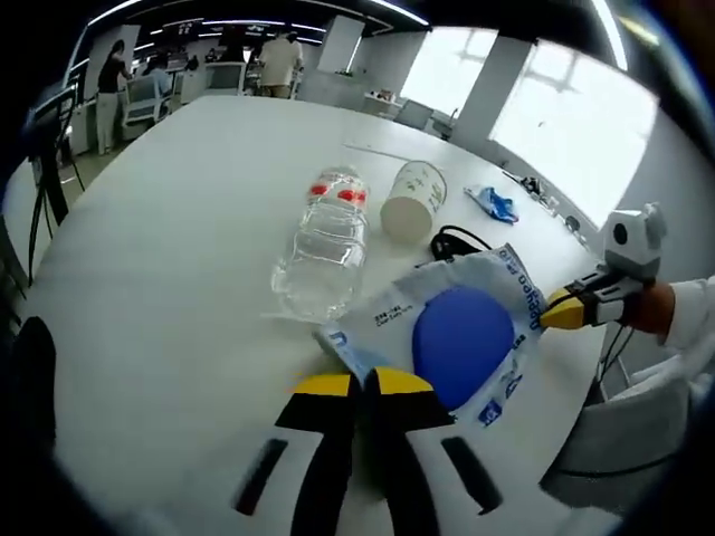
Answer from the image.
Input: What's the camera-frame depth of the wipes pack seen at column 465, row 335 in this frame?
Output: 14.1 cm
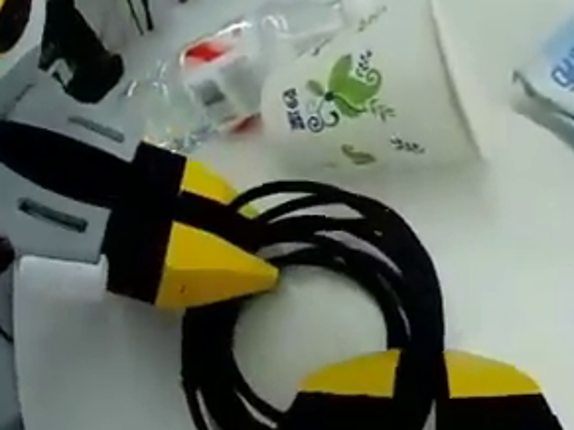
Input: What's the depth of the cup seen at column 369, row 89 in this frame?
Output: 13.5 cm
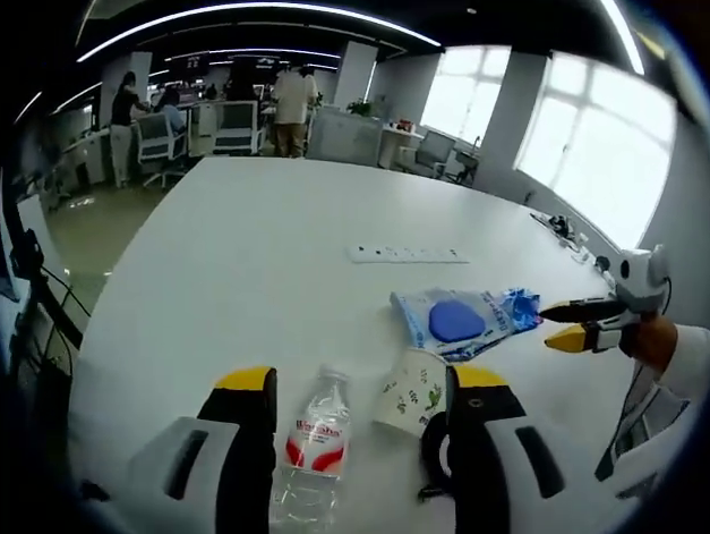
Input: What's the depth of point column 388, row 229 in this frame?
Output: 53.6 cm
